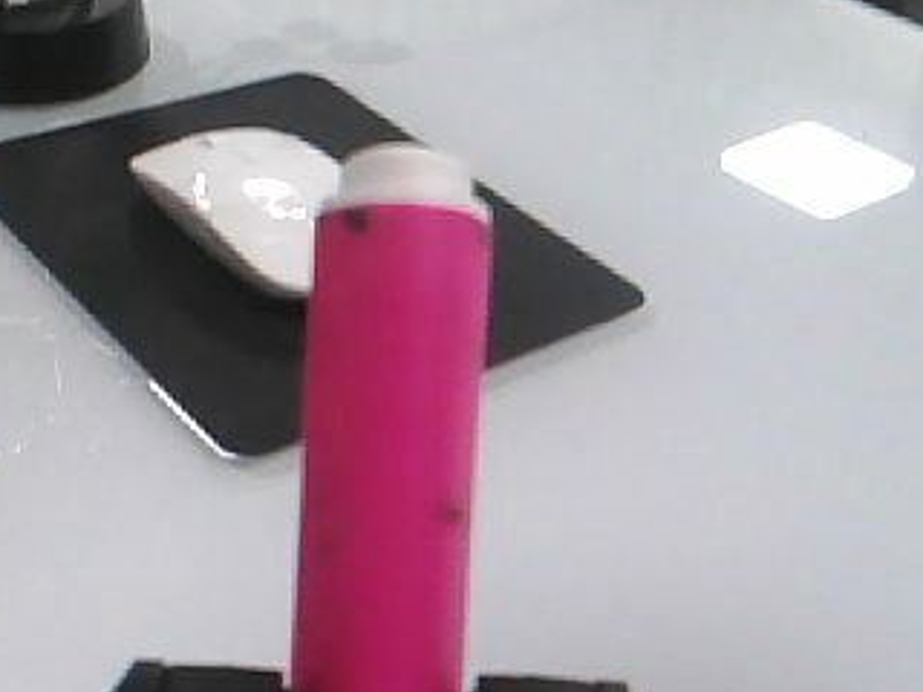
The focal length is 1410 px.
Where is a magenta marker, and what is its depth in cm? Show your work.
Location: (408, 234)
Edge pixels: (292, 675), (462, 685)
Span in pixels = sqrt((462 - 292)^2 + (685 - 675)^2) = 170 px
Actual span: about 1.3 cm
Depth = focal length * actual span / span in pixels = 1410 * 1.3 / 170 = 10.8 cm
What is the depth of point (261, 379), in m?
0.423
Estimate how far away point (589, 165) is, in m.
0.548
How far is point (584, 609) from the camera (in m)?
0.360
